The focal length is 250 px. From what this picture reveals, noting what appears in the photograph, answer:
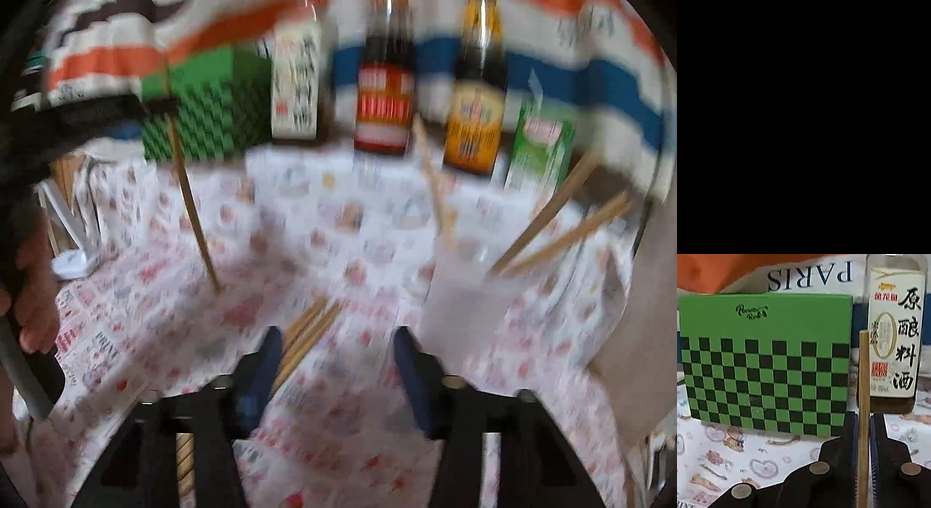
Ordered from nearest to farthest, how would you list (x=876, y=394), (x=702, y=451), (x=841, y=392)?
(x=841, y=392)
(x=876, y=394)
(x=702, y=451)

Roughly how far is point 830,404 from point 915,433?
0.103m

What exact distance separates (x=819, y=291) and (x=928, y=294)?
14.9 cm

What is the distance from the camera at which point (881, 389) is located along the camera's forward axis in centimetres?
27.0

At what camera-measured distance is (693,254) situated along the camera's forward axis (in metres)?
0.283

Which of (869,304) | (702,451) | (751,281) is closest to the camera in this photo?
(869,304)

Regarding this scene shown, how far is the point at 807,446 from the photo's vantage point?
0.274 metres

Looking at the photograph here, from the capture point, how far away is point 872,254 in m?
0.236

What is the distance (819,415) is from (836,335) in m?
0.077

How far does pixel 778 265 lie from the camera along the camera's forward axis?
324mm

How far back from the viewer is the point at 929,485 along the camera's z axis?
63 mm

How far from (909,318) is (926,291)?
3.6cm

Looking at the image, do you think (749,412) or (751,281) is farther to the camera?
(751,281)

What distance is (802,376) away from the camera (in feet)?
0.736

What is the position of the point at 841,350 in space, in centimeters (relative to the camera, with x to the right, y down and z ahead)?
(3.1, -2.6, 21.0)

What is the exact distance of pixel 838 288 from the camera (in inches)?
12.83

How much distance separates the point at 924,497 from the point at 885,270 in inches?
9.08

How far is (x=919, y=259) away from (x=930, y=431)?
0.190 metres

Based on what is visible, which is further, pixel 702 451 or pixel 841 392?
pixel 702 451

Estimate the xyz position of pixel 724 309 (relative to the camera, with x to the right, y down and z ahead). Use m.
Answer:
(-0.075, -0.063, 0.218)

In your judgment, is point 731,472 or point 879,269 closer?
point 879,269

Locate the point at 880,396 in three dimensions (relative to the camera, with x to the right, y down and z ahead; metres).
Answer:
(0.086, 0.018, 0.274)

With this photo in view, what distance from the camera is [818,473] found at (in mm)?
76
